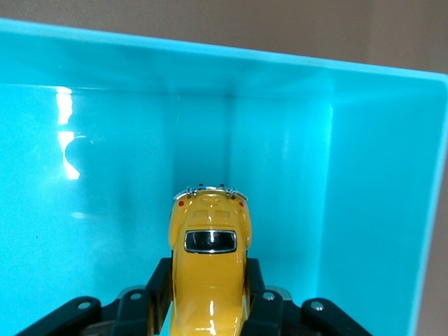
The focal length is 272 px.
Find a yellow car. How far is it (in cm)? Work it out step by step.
Location: (209, 270)
Opposite edges: (172, 262), (246, 262)
Span in the image = 246 - 172 = 74 px
Physical span: about 3.7 cm
Distance from the camera = focal length * physical span / span in the image = 272 * 3.7 / 74 = 13.6 cm
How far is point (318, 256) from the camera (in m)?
0.291
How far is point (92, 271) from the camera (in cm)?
20.9
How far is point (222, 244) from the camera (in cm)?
13.1
